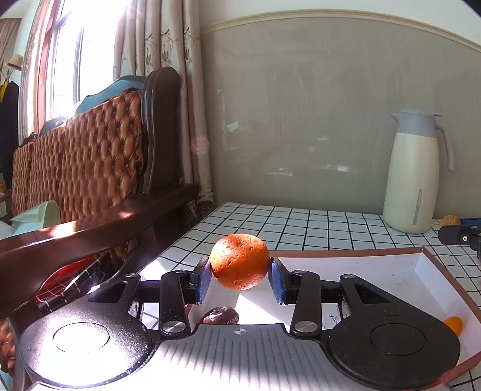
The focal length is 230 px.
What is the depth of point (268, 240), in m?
0.428
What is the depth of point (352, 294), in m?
0.077
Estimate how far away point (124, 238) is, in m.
0.370
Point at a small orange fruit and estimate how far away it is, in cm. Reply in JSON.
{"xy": [239, 257], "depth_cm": 13.7}
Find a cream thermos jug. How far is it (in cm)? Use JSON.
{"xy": [413, 177], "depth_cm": 36.3}
